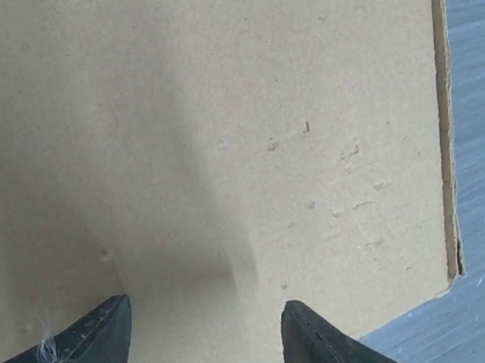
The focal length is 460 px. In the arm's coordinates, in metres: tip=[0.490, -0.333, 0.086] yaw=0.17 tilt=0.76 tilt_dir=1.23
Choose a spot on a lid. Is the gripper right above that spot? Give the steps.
Lid: pixel (184, 120)
Going straight down, the gripper lands at: (186, 289)
Error right in the picture ≈ -0.001 m
Error up in the picture ≈ 0.058 m
Picture right, in the arm's axes = (cos(yaw), sin(yaw)) = (cos(0.17), sin(0.17)) = (0.986, 0.169)
Picture up, in the arm's axes = (-sin(yaw), cos(yaw)) = (-0.169, 0.986)
Move = error right * picture right + error up * picture up = -0.001 * (0.986, 0.169) + 0.058 * (-0.169, 0.986) = (-0.011, 0.057) m
New position = tip + move = (0.490, -0.333) + (-0.011, 0.057) = (0.479, -0.276) m
Length of the move = sqrt((-0.011)^2 + 0.057^2) = 0.058 m
Lined up (within 0.02 m)? 0.058 >= 0.02, so no
